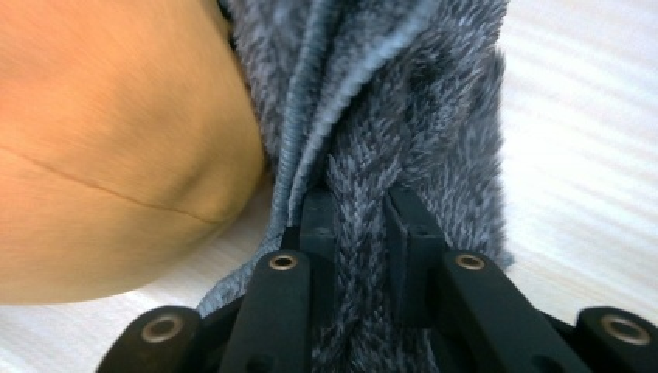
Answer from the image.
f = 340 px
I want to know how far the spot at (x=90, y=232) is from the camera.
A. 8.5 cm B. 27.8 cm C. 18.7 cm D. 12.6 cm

A.

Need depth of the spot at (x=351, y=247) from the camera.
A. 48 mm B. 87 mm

B.

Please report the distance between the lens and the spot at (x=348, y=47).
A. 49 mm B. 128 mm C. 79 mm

C.

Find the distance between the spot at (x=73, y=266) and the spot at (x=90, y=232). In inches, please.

0.5 in.

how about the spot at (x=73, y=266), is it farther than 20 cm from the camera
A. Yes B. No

B.

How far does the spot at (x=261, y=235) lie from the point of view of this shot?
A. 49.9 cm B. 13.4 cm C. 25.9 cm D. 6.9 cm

B.

